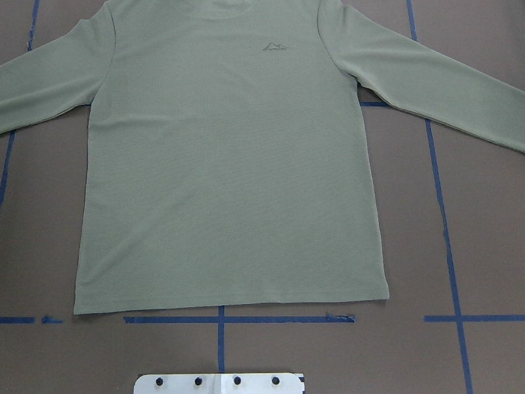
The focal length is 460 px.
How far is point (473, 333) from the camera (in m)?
0.756
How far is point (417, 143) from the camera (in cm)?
87.1
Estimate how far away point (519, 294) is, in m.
0.779
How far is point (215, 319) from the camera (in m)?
0.758
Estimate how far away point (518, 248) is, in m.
0.801
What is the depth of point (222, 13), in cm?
97.2
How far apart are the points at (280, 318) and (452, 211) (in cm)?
36.6
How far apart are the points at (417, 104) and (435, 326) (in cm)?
41.2
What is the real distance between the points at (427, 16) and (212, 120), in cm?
51.9
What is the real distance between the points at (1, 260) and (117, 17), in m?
0.525
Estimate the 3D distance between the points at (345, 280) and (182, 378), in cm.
31.0
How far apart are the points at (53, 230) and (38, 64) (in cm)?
34.9
